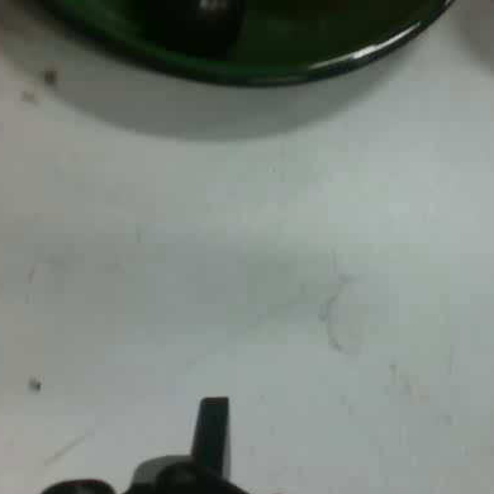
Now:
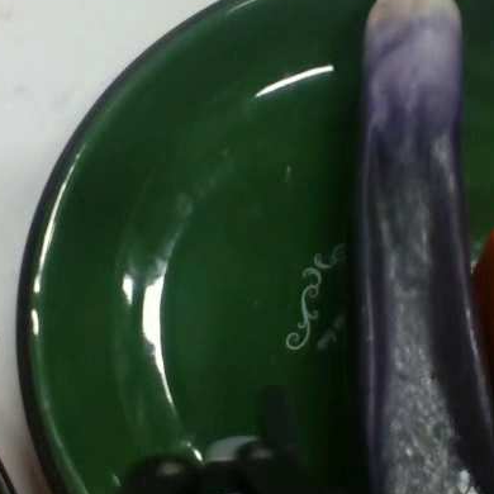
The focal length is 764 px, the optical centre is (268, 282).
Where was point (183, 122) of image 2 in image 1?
out of view
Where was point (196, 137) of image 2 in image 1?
out of view
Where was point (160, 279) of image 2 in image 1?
out of view
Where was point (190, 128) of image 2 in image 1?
out of view
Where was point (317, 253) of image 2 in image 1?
out of view
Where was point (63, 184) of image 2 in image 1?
out of view
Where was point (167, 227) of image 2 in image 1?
out of view
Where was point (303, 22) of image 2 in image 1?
out of view
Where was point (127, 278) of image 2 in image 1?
out of view
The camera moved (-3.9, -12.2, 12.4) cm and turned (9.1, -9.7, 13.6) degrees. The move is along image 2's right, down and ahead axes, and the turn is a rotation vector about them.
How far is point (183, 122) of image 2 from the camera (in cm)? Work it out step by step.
Match in image 1: out of view, so can't triangulate
Depth by eye ≈ 24.9 cm
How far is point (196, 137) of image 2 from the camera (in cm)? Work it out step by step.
Match in image 1: out of view, so can't triangulate
Depth by eye ≈ 25.1 cm
